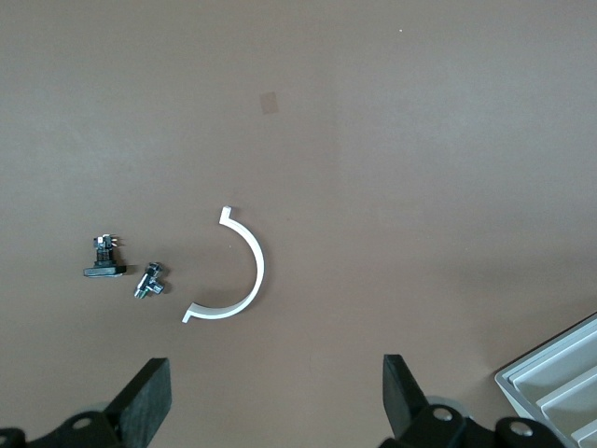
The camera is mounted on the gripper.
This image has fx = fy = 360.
* **camera-to-pixel (572, 47) distance:** 517 millimeters
* **pixel (572, 47) ↔ pixel (548, 189) distance:** 205 millimeters
* **pixel (104, 285) range from camera:** 581 millimeters
* **pixel (548, 189) camera range:** 547 millimeters
* **direct distance pixel (506, 137)–pixel (342, 240):** 289 millimeters
* **Distance (pixel (448, 73), pixel (554, 203)):** 257 millimeters
* **pixel (448, 73) observed depth:** 526 millimeters
